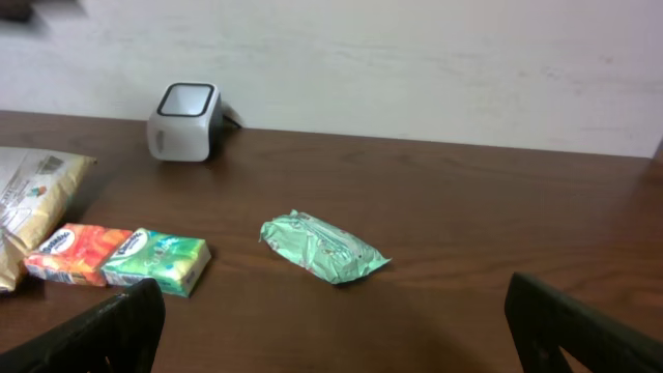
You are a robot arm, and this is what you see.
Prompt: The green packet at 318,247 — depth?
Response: 0.307 m

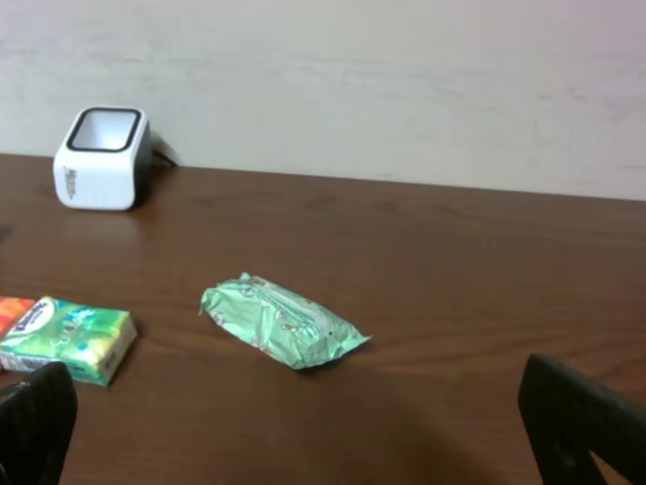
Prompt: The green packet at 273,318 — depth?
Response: 0.309 m

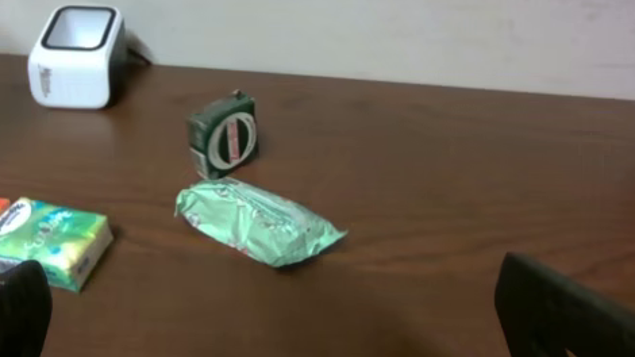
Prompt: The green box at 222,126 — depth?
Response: 0.372 m

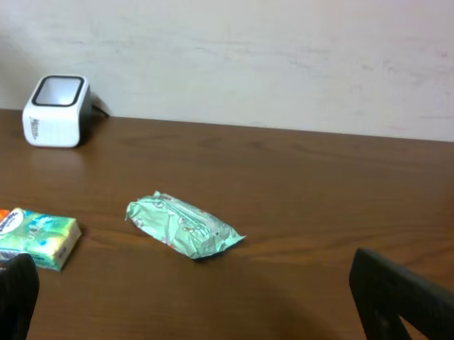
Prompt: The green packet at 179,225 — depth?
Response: 0.308 m

